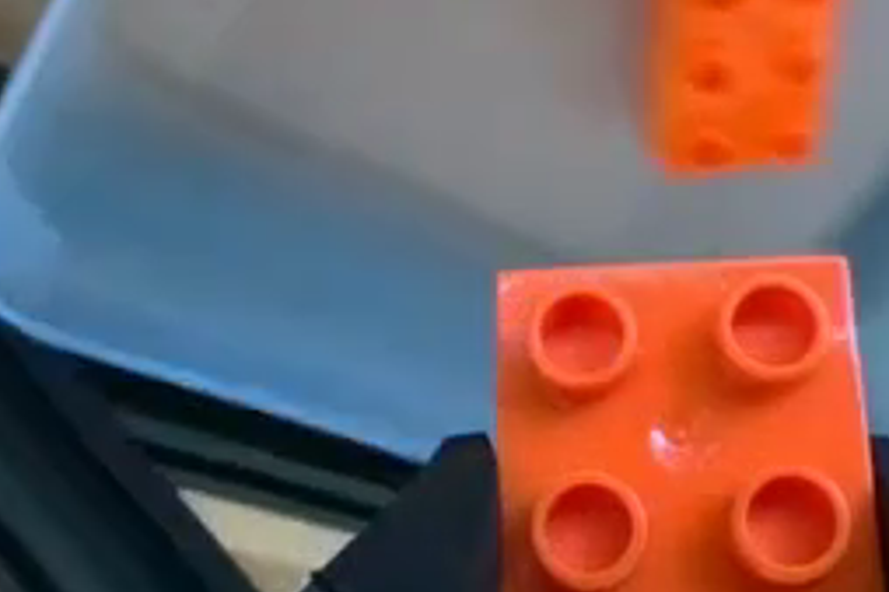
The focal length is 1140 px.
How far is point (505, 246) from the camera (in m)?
0.256
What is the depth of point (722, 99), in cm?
20.6
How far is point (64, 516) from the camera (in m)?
0.147
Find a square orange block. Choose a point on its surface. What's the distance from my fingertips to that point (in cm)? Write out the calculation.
Where the fingertips would meet: at (667, 493), depth ≈ 11.0 cm
Square orange block: at (684, 488), depth ≈ 9.5 cm
Forward = object depth - fingertip depth = 9.5 - 11.0 = -1.5 cm
Right of the fingertips ≈ 0.0 cm
Down from the fingertips ≈ -0.3 cm
Straight-line distance = sqrt(forward^2 + right^2 + down^2) = sqrt((-1.5)^2 + 0.0^2 + (-0.3)^2) = 1.5 cm
